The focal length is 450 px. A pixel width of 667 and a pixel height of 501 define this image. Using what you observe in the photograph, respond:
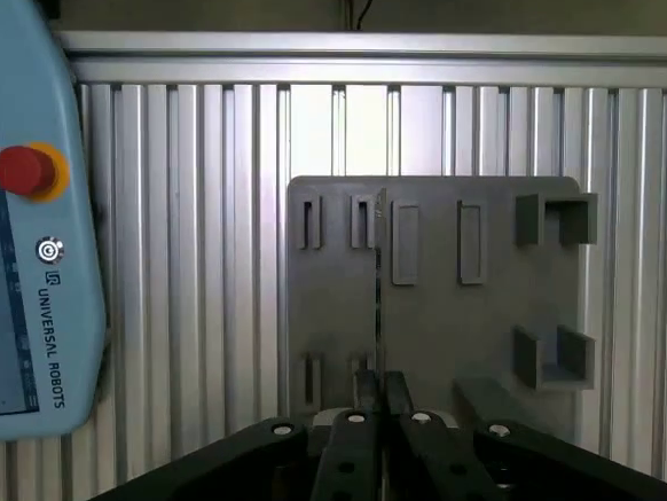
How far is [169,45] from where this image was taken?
32.0 centimetres

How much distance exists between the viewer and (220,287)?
1.072ft

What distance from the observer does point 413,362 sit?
320mm

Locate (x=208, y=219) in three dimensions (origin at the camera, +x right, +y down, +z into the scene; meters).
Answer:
(-0.090, -0.022, 0.326)

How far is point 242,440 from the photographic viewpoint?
0.313ft

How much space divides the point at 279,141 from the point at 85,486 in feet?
0.95

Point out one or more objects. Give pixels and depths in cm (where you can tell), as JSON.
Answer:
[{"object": "plate", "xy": [460, 308], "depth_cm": 31.7}, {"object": "teach pendant", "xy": [37, 308], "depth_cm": 29.2}, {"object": "ram", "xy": [378, 275]}]

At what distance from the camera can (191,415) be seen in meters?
0.33

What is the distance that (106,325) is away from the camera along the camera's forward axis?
0.30 metres

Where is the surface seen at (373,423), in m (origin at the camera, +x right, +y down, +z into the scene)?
(0.009, 0.041, 0.108)

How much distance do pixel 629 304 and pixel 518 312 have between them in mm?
88

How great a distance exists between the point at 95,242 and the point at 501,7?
121.0cm

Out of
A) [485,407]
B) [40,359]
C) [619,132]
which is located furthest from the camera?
[619,132]

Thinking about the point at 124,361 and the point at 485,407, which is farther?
the point at 124,361

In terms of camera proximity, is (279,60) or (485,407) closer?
(485,407)

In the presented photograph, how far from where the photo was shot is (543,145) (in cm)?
32.1

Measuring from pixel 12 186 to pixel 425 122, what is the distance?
0.27 meters

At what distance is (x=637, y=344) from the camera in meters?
0.33
